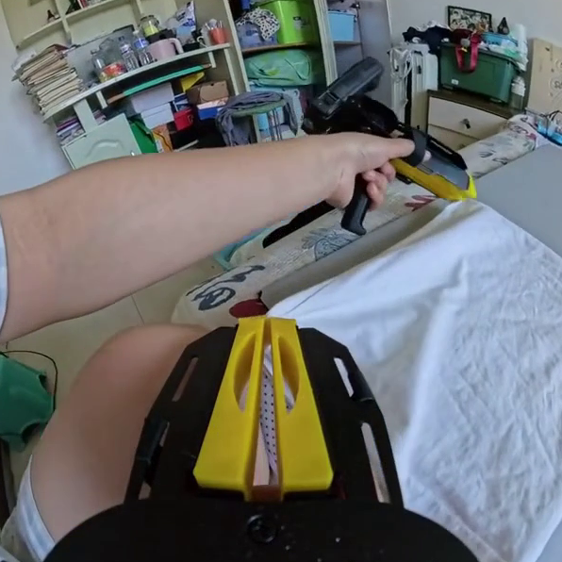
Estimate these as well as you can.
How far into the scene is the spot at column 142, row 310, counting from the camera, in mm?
1431 millimeters
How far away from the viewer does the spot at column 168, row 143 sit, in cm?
215.1 centimeters
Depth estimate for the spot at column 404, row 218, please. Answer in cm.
42.6 centimeters
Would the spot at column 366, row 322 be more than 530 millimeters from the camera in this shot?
Nope
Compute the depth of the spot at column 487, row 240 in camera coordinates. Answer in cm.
36.9 centimeters
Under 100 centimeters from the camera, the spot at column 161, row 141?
Nope
